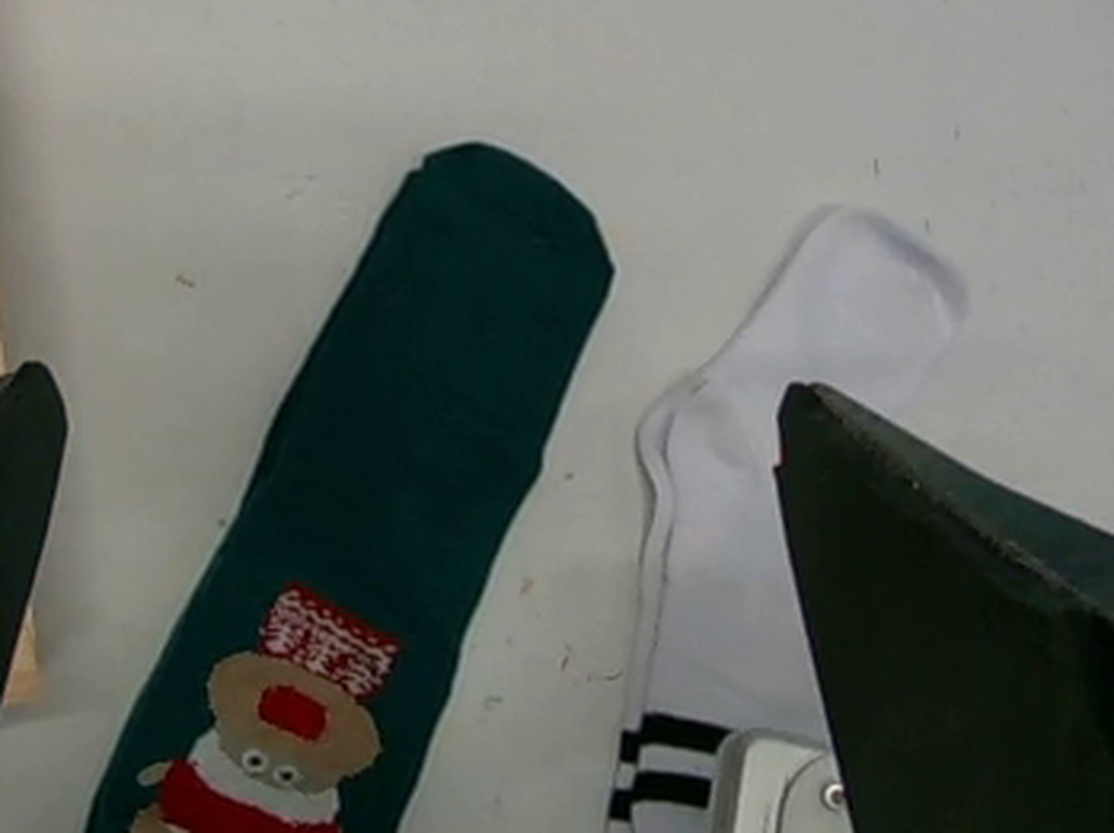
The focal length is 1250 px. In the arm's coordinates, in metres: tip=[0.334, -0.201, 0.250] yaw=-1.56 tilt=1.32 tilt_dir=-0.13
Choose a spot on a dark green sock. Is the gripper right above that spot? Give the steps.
Dark green sock: pixel (266, 761)
Spot straight below the gripper: (40, 613)
Error right in the picture ≈ 0.066 m
Error up in the picture ≈ -0.037 m
Picture right, in the arm's axes = (cos(yaw), sin(yaw)) = (cos(-1.56), sin(-1.56)) = (0.011, -1.000)
Picture up, in the arm's axes = (-sin(yaw), cos(yaw)) = (1.000, 0.011)
Move = error right × picture right + error up × picture up = 0.066 × (0.011, -1.000) + (-0.037) × (1.000, 0.011) = (-0.036, -0.066) m
New position = tip + move = (0.334, -0.201) + (-0.036, -0.066) = (0.298, -0.267) m
Length of the move = √((-0.036)² + (-0.066)²) = 0.075 m
Lined up (within 0.02 m)? 0.075 ≥ 0.02, so no
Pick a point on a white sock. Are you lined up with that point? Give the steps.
White sock: pixel (863, 311)
Spot straight below the gripper: (40, 613)
Error right in the picture ≈ 0.306 m
Error up in the picture ≈ 0.140 m
Picture right, in the arm's axes = (cos(yaw), sin(yaw)) = (cos(-1.56), sin(-1.56)) = (0.011, -1.000)
Picture up, in the arm's axes = (-sin(yaw), cos(yaw)) = (1.000, 0.011)
Move = error right × picture right + error up × picture up = 0.306 × (0.011, -1.000) + 0.140 × (1.000, 0.011) = (0.143, -0.304) m
New position = tip + move = (0.334, -0.201) + (0.143, -0.304) = (0.477, -0.505) m
Length of the move = √(0.143² + (-0.304)²) = 0.336 m
Lined up (within 0.02 m)? 0.336 ≥ 0.02, so no
